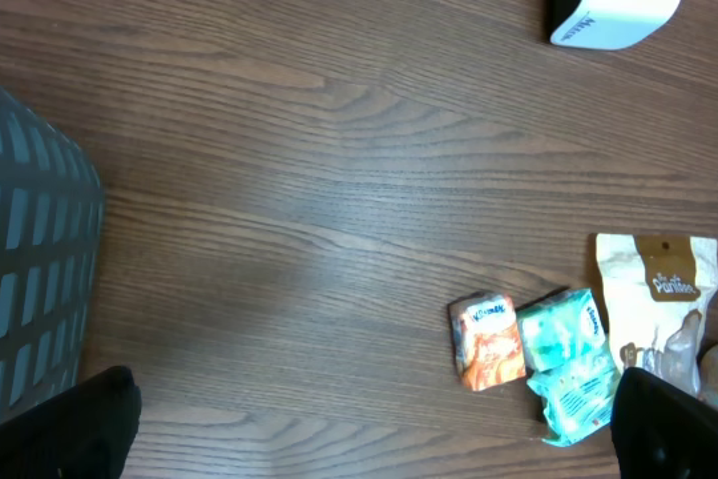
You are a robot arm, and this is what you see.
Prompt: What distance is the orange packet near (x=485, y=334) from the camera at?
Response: 36.1 centimetres

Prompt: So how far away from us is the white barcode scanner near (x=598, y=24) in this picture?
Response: 36.6 centimetres

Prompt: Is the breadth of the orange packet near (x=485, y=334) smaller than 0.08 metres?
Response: Yep

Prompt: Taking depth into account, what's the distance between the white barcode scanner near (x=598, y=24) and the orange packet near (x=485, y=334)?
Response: 28.2 centimetres

